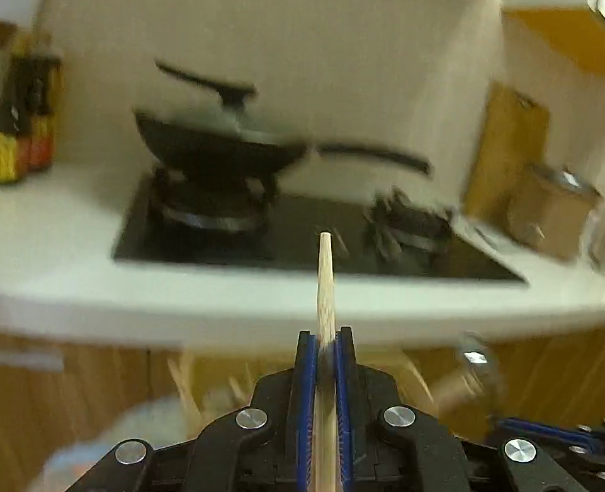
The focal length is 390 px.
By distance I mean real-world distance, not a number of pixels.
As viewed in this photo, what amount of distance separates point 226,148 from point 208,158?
0.115 ft

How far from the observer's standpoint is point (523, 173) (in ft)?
3.23

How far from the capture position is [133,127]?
82.0cm

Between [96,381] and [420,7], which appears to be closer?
[96,381]

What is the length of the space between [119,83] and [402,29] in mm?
730

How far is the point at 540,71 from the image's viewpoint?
1.05 meters

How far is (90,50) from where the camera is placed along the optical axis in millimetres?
712

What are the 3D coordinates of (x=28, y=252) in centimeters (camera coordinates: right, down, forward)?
(-34.0, 0.8, 39.0)

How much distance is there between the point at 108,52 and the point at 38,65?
0.637 ft

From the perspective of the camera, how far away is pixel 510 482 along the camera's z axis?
0.181 feet

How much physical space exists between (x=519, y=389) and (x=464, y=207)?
2.048 feet

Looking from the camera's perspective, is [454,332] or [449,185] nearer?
[454,332]

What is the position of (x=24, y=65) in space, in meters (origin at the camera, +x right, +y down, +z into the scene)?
(-0.523, -0.333, 0.524)

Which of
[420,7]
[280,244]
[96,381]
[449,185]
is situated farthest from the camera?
[449,185]

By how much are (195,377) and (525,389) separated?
76.2 centimetres

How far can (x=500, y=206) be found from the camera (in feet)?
3.80

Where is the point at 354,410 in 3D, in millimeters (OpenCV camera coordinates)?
(12, 37, 82)

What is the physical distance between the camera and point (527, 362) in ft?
2.17

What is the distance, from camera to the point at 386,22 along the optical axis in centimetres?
87.6

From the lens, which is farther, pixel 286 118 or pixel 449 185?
pixel 449 185

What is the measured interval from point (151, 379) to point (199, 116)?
36.2 centimetres

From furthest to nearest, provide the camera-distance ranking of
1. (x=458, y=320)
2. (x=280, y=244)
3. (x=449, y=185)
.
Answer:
(x=449, y=185) → (x=280, y=244) → (x=458, y=320)

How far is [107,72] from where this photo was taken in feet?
2.45
